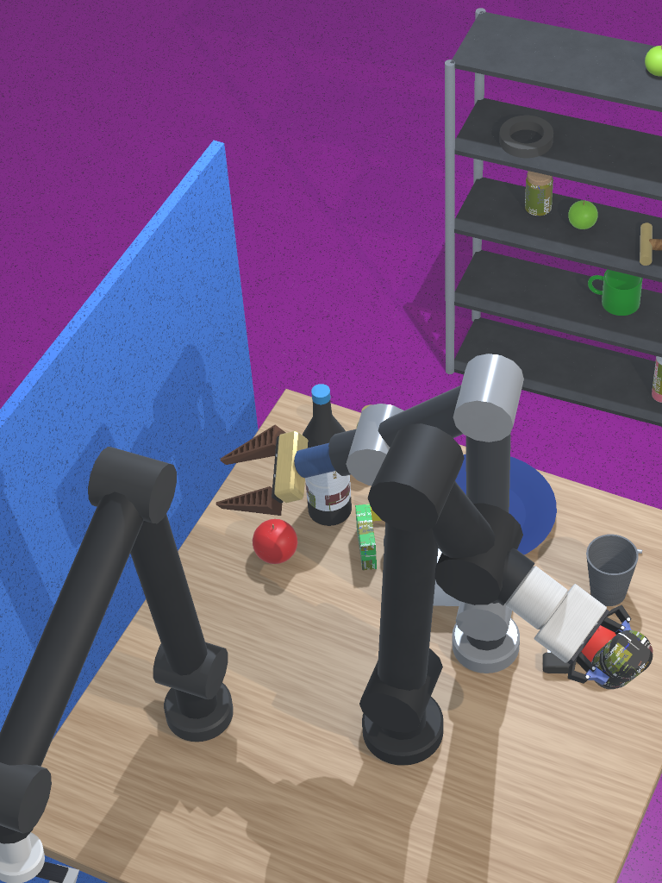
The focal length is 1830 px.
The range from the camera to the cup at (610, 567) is 3.03 m.
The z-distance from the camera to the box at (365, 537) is 3.05 m.
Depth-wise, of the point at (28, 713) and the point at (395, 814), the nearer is the point at (28, 713).
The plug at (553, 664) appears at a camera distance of 2.91 m.
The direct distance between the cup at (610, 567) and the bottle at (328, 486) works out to 0.49 m.
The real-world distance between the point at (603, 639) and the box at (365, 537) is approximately 0.43 m.
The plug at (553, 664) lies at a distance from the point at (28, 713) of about 0.98 m.
